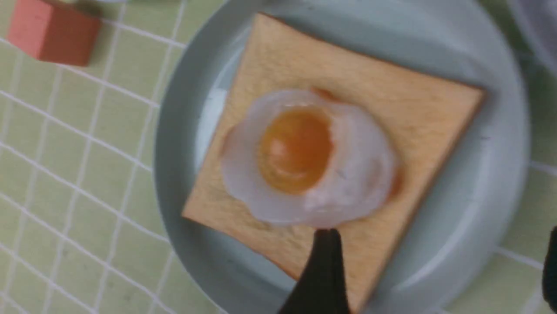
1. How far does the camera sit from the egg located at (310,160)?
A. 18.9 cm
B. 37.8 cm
A
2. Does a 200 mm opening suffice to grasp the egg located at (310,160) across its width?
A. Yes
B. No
A
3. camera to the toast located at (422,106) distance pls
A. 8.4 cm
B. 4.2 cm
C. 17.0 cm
C
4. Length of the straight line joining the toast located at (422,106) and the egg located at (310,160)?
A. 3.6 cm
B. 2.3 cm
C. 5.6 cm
C
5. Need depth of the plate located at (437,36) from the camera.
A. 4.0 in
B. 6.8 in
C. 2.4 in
B
